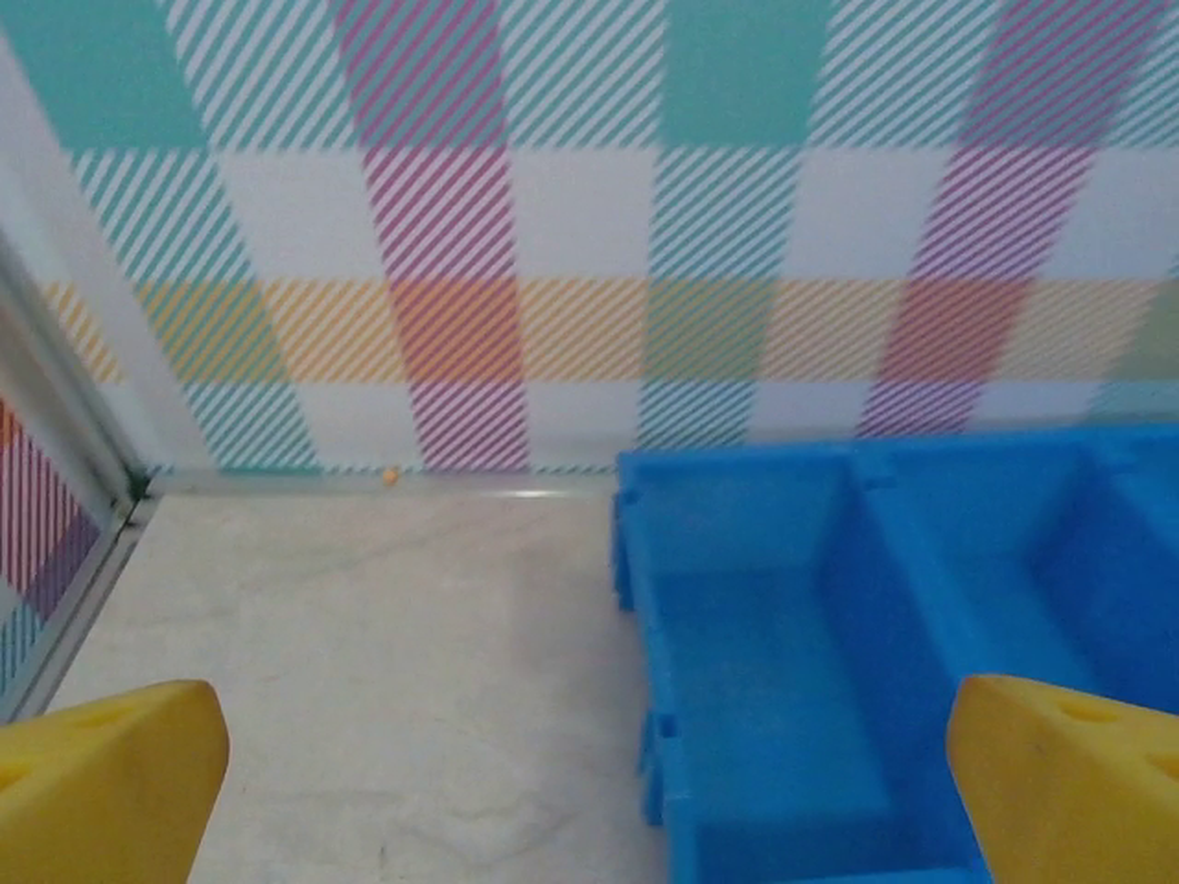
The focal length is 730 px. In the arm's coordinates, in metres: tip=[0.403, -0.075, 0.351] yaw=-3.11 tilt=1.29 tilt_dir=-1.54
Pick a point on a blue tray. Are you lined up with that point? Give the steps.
Blue tray: pixel (817, 590)
Spot straight below the gripper: below the picture
Gap right in the picture ≈ 0.167 m
Gap up in the picture ≈ 0.252 m
Picture right, in the arm's axes = (cos(yaw), sin(yaw)) = (cos(-3.11), sin(-3.11)) = (-1.000, -0.032)
Picture up, in the arm's axes = (-sin(yaw), cos(yaw)) = (0.032, -1.000)
Move = gap right · picture right + gap up · picture up = 0.167 · (-1.000, -0.032) + 0.252 · (0.032, -1.000) = (-0.159, -0.257) m
Goal = tip + move = (0.403, -0.075) + (-0.159, -0.257) = (0.244, -0.332) m
Length of the move = √((-0.159)² + (-0.257)²) = 0.302 m
Lined up (within 0.02 m)? 0.302 ≥ 0.02, so no
